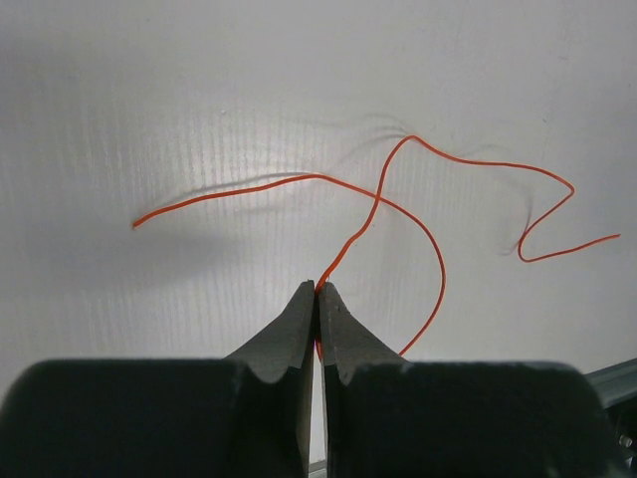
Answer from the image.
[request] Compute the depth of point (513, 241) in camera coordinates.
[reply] Close to 28.2 cm.
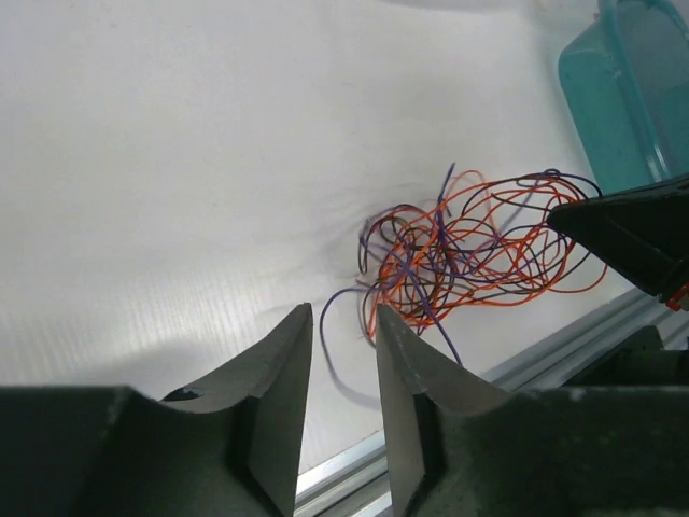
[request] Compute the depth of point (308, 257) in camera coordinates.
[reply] Close to 30.6 cm.
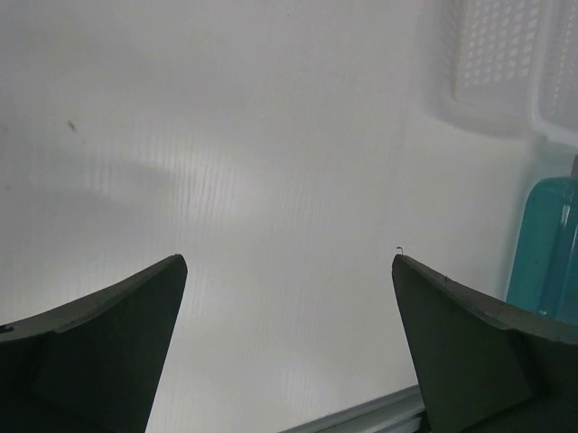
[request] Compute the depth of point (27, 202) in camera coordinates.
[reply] Close to 21.6 cm.
